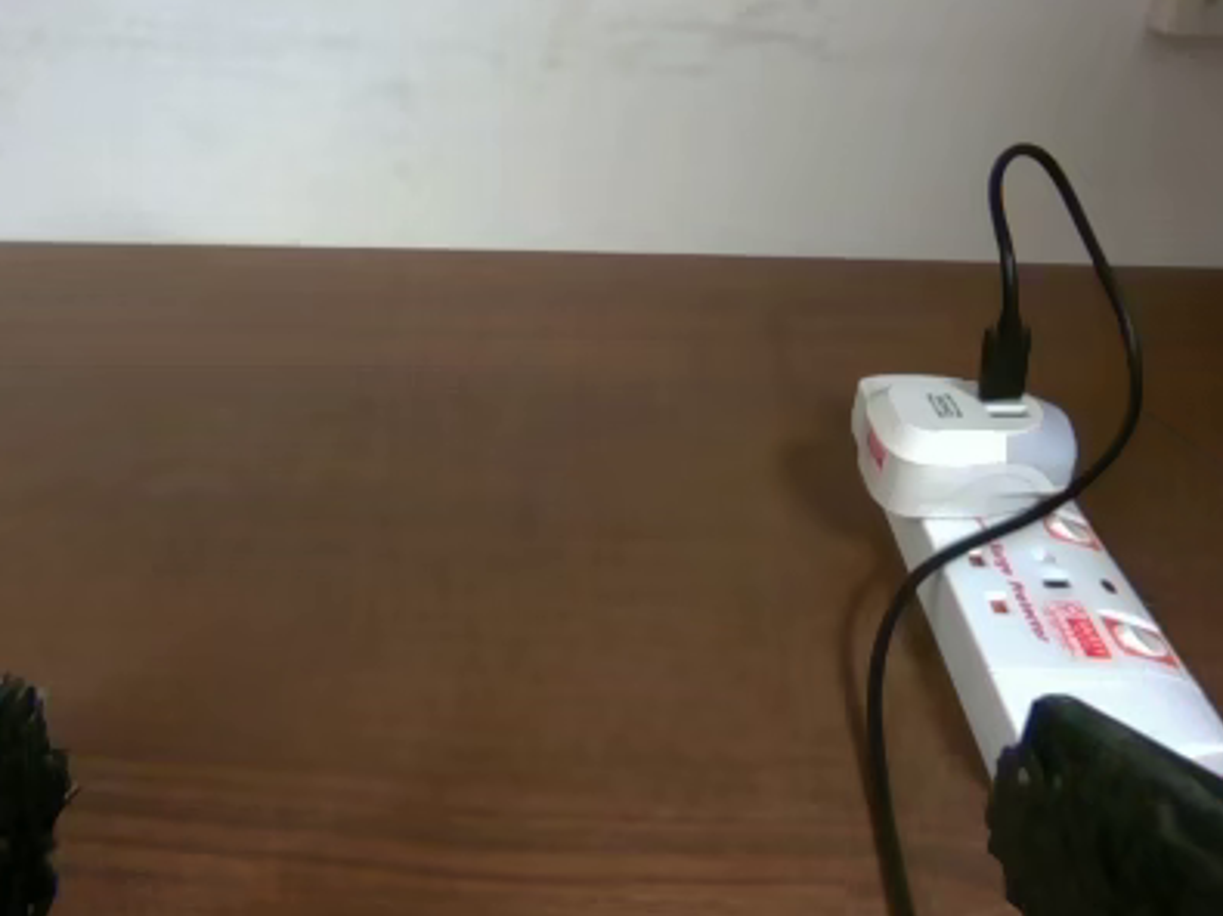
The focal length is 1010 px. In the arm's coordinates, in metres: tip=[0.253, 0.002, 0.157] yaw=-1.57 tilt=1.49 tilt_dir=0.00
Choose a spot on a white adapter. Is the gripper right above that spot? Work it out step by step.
White adapter: at (1048, 629)
Where the gripper would land: below the picture
Error right in the picture ≈ 0.156 m
Error up in the picture ≈ 0.164 m
Picture right, in the arm's axes = (cos(yaw), sin(yaw)) = (cos(-1.57), sin(-1.57)) = (0.001, -1.000)
Picture up, in the arm's axes = (-sin(yaw), cos(yaw)) = (1.000, 0.001)
Move = error right * picture right + error up * picture up = 0.156 * (0.001, -1.000) + 0.164 * (1.000, 0.001) = (0.164, -0.156) m
Goal = tip + move = (0.253, 0.002) + (0.164, -0.156) = (0.417, -0.154) m
Distance to move = sqrt(0.164^2 + (-0.156)^2) = 0.226 m
Lined up (within 0.02 m)? 0.226 >= 0.02, so no
